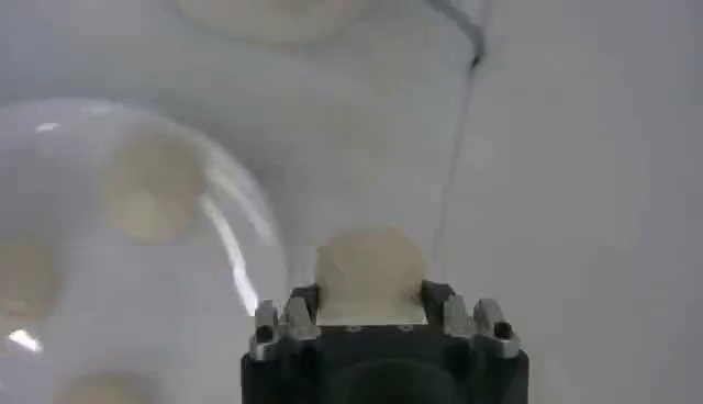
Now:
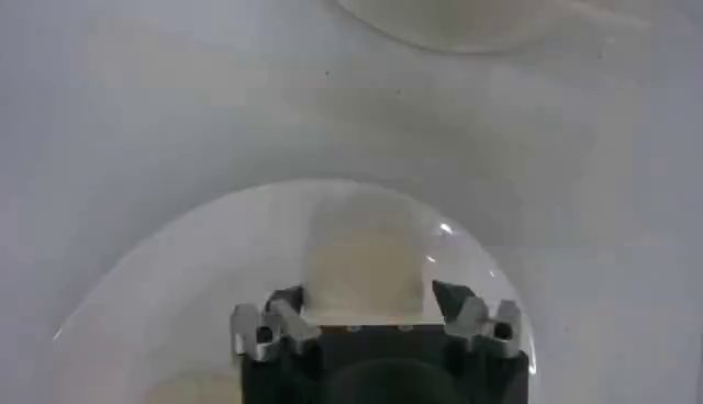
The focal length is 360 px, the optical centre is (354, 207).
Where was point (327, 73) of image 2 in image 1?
[149, 25]
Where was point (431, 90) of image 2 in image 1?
[234, 54]
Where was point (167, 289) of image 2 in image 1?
out of view
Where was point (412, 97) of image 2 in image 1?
[218, 56]
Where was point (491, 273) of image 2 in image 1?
[255, 185]
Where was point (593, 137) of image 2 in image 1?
[361, 112]
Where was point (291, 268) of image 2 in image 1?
[96, 159]
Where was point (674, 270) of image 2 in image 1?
[414, 215]
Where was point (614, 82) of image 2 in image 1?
[382, 77]
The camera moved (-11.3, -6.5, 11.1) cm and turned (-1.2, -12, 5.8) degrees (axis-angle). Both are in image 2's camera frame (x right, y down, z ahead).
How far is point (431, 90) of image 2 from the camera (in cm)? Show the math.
In image 1: (234, 54)
Lens distortion: small
With the camera's turn undone = (234, 54) rotated by (1.2, 12, -5.8) degrees = (298, 62)
Parallax in x = 298 - 431 = -133 px
Pixels from centre = 298 - 354 = -56 px
Depth = (focal length * move right - pixels from centre * move ahead) / parallax = (360 * (-11.3) - (-56) * 11.1) / (-133) = (-4068 - (-621.6)) / (-133) = -3446.4 / (-133) = 25.9 cm
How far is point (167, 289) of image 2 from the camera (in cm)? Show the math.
In image 1: out of view, so can't triangulate
Estimated depth ≈ 19.9 cm
